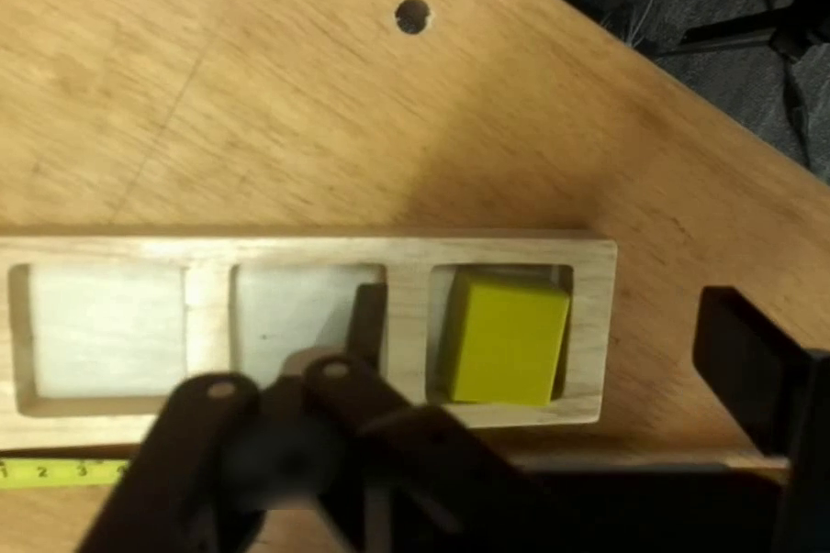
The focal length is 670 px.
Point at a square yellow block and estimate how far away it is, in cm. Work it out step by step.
Pixel: (506, 311)
Endpoints: (496, 402), (512, 277)
Apparent span = √((512 - 496)² + (402 - 277)²) = 126 px
True span ≈ 3.3 cm
Depth = focal length × true span / apparent span = 670 × 3.3 / 126 = 17.5 cm
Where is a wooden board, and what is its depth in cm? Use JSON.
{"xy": [16, 416], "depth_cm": 16.4}
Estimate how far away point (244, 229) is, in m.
0.17
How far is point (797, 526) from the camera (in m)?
0.07
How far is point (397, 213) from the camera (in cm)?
18.3
